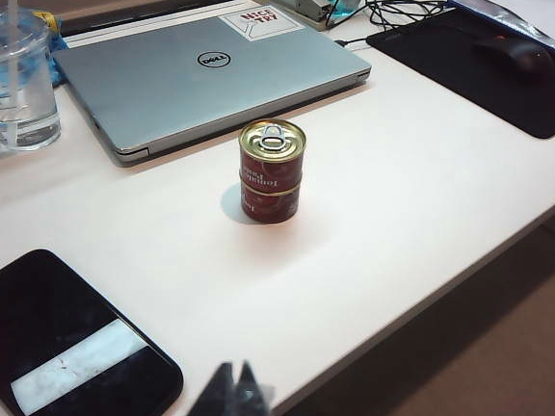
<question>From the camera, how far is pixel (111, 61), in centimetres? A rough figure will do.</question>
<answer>Roughly 52 cm from the viewpoint.</answer>
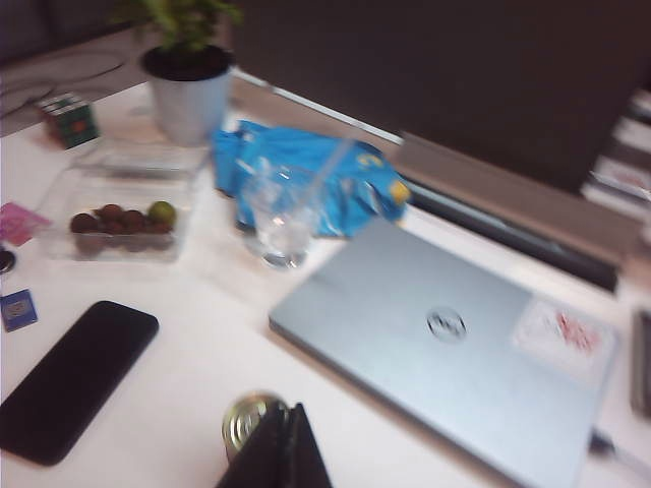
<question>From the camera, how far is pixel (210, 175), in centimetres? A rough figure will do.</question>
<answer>Roughly 71 cm from the viewpoint.</answer>
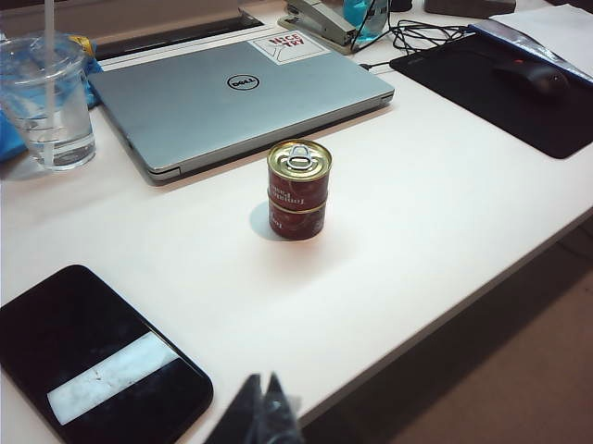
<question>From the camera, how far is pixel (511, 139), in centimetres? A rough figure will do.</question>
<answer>Roughly 51 cm from the viewpoint.</answer>
